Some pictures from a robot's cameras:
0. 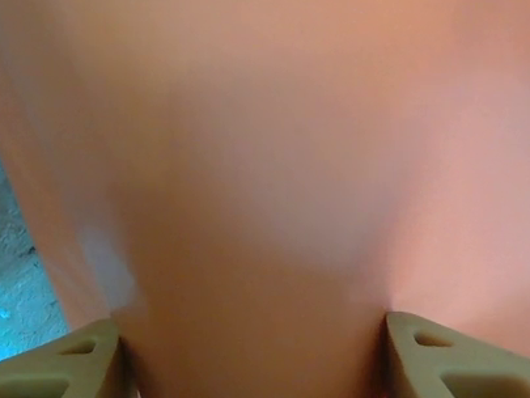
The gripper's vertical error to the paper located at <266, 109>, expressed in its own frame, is 4.3 centimeters up.
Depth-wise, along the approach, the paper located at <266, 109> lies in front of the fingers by 0.8 centimeters.
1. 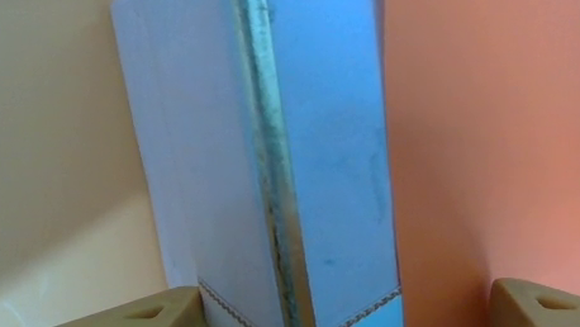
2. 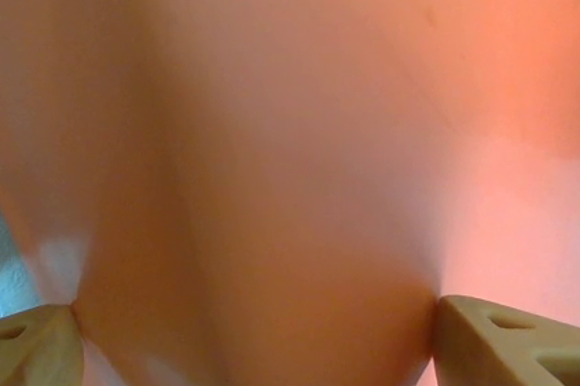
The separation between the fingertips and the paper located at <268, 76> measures 4.9 centimeters.
